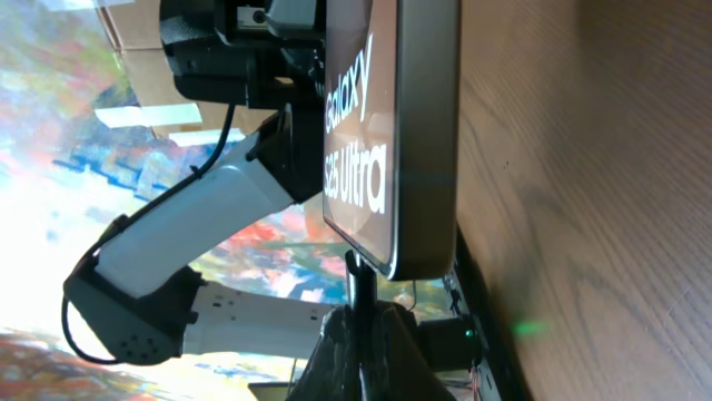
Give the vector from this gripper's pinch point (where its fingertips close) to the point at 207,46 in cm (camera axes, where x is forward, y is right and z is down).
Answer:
(13.6, -9.3, -13.3)

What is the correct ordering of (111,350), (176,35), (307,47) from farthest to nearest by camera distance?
(111,350) → (176,35) → (307,47)

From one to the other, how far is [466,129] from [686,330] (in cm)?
33.9

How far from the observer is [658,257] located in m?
0.22

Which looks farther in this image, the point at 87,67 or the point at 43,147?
the point at 43,147

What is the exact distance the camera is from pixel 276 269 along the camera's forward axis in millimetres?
1300

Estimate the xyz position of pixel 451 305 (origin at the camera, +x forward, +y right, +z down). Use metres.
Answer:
(0.499, 0.136, 0.148)

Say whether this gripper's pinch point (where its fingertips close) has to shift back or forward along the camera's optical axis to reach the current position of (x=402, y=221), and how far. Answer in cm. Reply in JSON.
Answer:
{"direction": "back", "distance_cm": 2.6}

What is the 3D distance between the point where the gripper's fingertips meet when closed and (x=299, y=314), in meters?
0.32

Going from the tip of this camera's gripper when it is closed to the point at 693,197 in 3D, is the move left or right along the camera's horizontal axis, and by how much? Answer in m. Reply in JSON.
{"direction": "right", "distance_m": 0.185}

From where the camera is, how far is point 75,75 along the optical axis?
0.78 meters

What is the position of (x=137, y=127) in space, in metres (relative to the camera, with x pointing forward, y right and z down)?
(0.874, -0.525, -0.174)

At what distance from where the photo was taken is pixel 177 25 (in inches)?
8.99

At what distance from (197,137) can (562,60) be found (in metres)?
0.81

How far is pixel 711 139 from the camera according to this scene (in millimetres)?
183

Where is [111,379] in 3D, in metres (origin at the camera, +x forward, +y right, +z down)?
(1.913, -1.289, 0.966)

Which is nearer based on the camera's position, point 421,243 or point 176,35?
point 421,243

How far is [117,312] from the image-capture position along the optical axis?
314 millimetres

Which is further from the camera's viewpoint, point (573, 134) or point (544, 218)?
point (544, 218)

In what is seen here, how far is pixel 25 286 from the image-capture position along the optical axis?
128.8 cm

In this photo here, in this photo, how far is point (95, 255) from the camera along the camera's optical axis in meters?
0.32

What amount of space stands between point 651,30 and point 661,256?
134 millimetres

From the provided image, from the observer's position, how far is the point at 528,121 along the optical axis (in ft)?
1.13

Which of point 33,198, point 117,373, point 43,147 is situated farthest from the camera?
point 117,373

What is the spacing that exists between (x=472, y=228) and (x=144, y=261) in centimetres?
39.5

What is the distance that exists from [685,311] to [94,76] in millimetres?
1011

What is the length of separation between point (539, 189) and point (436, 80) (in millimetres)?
309
